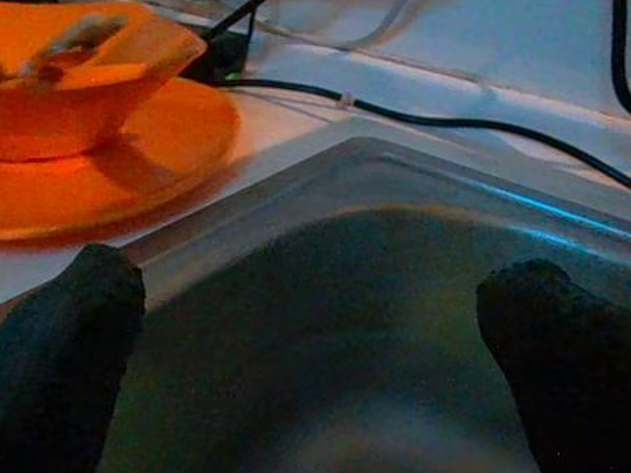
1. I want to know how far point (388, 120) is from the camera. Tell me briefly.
Measured from the camera, point (388, 120) is 40.3 cm away.
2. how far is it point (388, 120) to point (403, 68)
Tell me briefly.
distance from point (388, 120) to point (403, 68) is roughly 3.9 cm
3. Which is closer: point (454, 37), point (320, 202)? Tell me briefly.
Looking at point (454, 37) and point (320, 202), what sits nearer the lens is point (320, 202).
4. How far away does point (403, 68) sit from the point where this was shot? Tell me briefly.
Seen from the camera, point (403, 68) lies at a depth of 40.3 cm.
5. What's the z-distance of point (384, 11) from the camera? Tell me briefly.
Measured from the camera, point (384, 11) is 39.1 cm away.
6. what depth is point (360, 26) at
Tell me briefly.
Measured from the camera, point (360, 26) is 40.7 cm away.
